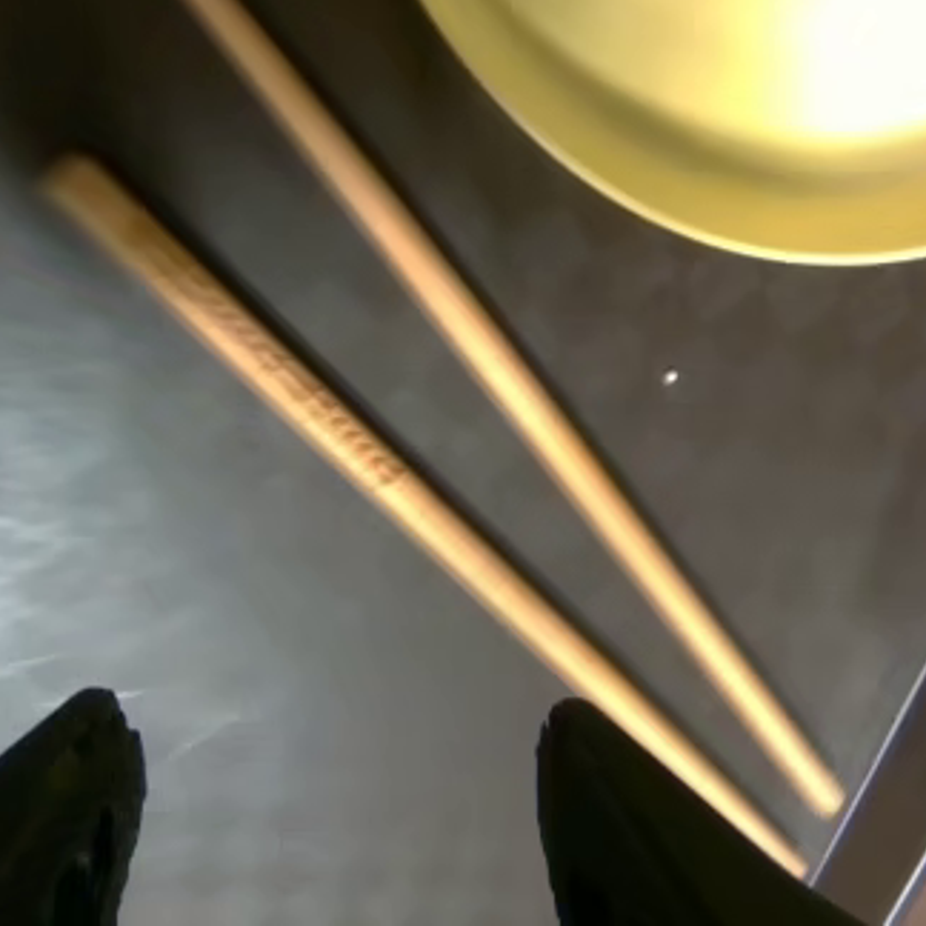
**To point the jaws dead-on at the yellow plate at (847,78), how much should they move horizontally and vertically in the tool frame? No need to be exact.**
It's 8 cm right and 6 cm up in the gripper's frame.

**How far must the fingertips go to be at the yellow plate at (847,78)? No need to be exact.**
Looks like 13 cm.

